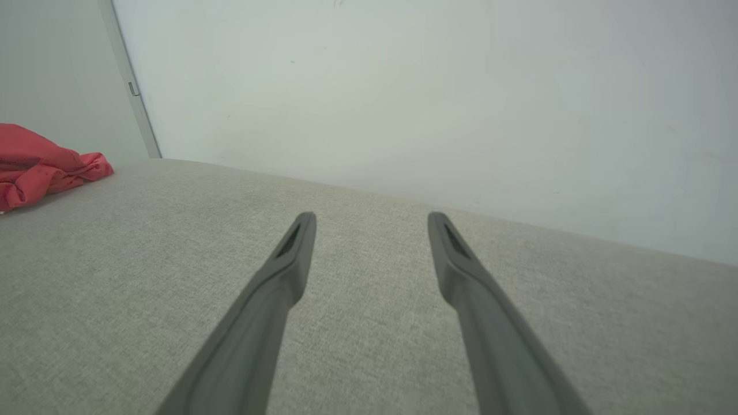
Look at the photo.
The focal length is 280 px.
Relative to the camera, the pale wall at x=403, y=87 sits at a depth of 47.4 centimeters.
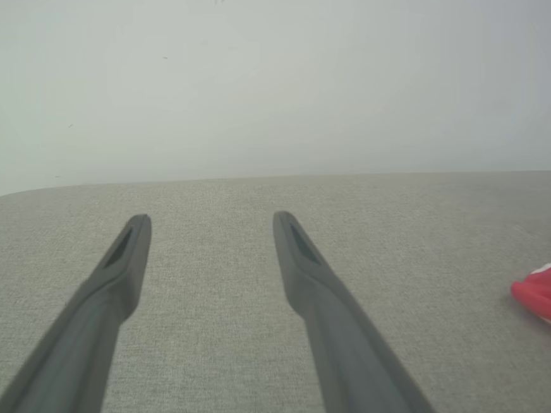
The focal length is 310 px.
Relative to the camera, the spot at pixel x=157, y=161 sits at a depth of 62.7 centimeters.
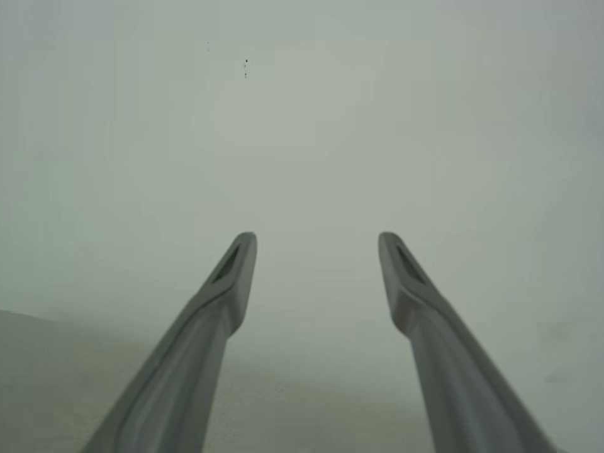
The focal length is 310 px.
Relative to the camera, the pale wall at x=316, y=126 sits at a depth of 58.9 centimeters.
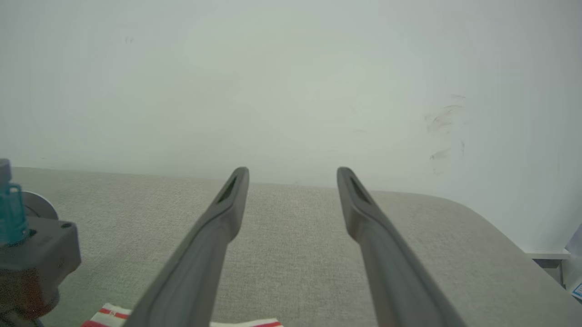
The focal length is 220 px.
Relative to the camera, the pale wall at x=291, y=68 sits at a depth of 49.7 centimeters.
